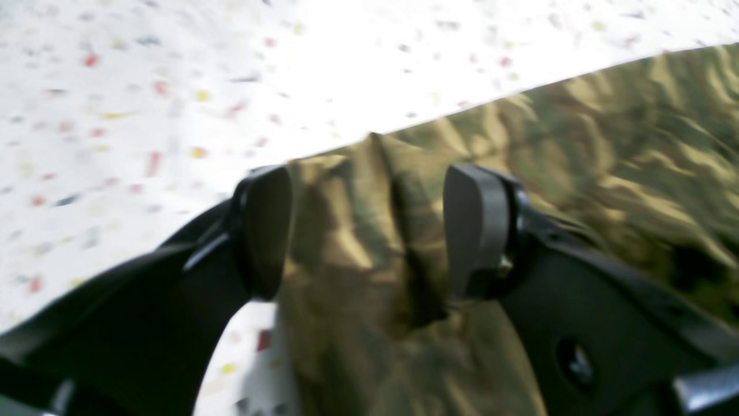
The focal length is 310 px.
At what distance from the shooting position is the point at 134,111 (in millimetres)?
228

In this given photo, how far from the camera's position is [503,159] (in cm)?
21.6

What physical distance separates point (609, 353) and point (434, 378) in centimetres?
15.2

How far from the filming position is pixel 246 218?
0.082 m

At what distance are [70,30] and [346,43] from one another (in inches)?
8.71

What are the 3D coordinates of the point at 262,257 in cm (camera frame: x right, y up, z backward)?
(-3.2, -1.3, -8.9)

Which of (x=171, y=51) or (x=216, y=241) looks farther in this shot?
(x=171, y=51)

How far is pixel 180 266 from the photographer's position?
6.6 cm

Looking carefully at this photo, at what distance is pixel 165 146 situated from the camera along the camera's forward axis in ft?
0.730

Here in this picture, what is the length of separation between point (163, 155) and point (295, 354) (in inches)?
6.54

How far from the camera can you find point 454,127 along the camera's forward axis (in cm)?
21.9

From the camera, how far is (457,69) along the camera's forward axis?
227 millimetres

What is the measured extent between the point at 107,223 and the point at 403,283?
0.207 meters

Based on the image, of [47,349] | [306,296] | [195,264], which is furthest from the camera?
[306,296]

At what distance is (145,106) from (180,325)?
0.755 feet

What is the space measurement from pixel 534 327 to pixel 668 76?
261 millimetres

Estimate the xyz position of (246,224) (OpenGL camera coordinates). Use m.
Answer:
(-0.033, -0.004, -0.081)

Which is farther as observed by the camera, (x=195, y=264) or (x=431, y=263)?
(x=431, y=263)

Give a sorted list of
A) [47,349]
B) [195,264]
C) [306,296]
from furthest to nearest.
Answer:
[306,296], [195,264], [47,349]

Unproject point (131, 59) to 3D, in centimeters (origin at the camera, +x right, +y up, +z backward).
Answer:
(-18.5, 11.5, -23.6)

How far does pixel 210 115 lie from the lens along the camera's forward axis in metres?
0.225

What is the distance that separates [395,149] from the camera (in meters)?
0.212

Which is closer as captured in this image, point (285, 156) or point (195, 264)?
point (195, 264)
